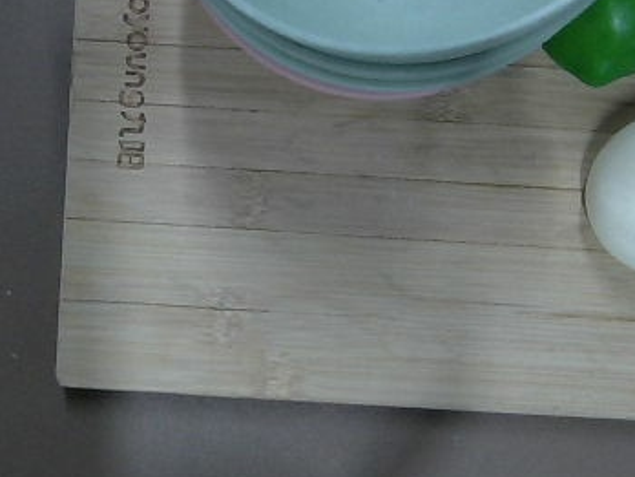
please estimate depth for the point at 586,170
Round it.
Roughly 0.33 m

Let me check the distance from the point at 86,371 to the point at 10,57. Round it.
Roughly 0.12 m

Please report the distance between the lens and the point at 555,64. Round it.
Roughly 0.33 m

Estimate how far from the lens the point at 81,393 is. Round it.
Roughly 0.33 m

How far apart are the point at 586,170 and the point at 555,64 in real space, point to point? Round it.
Roughly 0.04 m

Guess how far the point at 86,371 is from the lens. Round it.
Roughly 0.32 m

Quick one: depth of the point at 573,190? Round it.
Roughly 0.33 m

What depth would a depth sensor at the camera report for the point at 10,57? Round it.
Roughly 0.31 m

